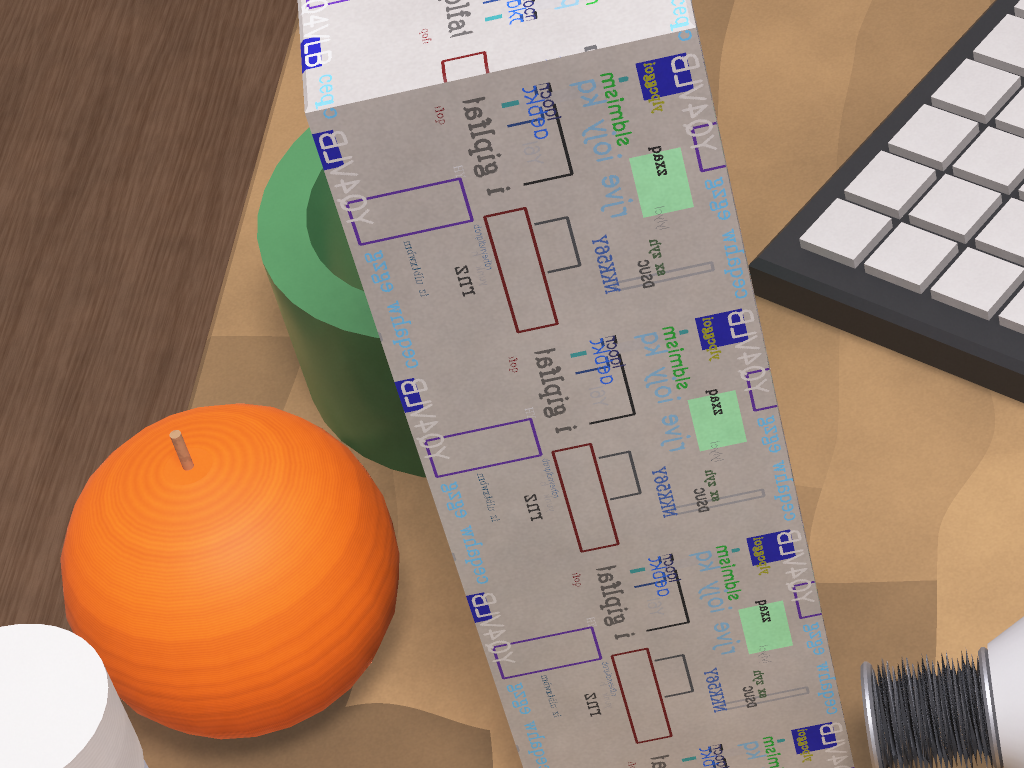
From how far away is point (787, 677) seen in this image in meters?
0.653

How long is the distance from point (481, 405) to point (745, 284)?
0.055 metres

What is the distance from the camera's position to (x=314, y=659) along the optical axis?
685 millimetres

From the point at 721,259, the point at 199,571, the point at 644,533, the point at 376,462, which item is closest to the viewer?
the point at 721,259

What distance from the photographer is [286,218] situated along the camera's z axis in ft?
2.523

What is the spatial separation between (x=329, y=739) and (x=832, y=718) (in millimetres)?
120

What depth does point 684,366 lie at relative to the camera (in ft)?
1.930

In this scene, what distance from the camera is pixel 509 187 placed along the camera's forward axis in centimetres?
55.4

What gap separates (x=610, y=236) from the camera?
56.4 cm

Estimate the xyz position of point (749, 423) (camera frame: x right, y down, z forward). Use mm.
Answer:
(45, 7, 600)

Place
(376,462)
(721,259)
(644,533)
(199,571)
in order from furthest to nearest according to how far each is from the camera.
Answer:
(376,462), (199,571), (644,533), (721,259)

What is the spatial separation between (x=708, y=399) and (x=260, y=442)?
132 millimetres

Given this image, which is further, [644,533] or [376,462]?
[376,462]

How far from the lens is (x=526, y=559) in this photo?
621 mm

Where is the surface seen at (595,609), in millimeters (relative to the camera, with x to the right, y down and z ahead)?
(17, 45, 633)

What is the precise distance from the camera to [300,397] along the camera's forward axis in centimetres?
79.5

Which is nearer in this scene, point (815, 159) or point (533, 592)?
point (533, 592)

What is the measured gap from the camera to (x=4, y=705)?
42.9 cm

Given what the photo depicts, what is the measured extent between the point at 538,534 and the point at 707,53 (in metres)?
0.269

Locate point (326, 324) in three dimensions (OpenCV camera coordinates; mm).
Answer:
(-43, -14, 741)

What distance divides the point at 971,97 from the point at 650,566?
21.8cm

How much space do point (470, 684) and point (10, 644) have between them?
0.290 m

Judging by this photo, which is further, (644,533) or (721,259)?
(644,533)
